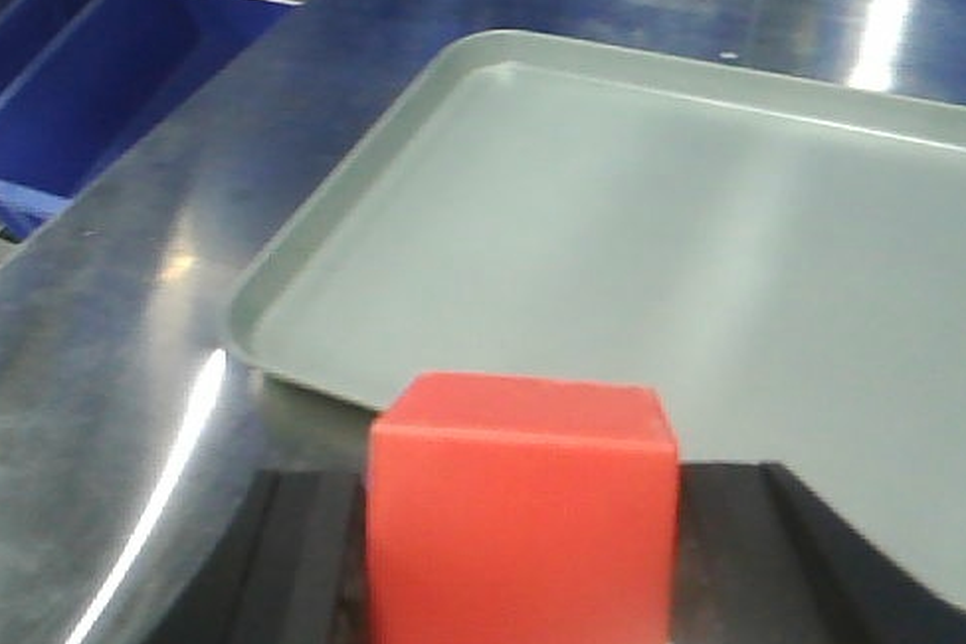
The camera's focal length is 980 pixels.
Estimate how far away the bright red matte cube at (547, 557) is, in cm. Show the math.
Physical size: about 3.2 cm
Endpoints: (366, 543), (674, 567)
Apparent size = sqrt((674 - 366)^2 + (567 - 543)^2) = 309 px
Distance from the camera = focal length * physical size / apparent size = 980 * 3.2 / 309 = 10.1 cm
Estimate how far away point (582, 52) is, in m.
0.477
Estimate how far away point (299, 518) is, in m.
0.099
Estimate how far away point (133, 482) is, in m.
0.342
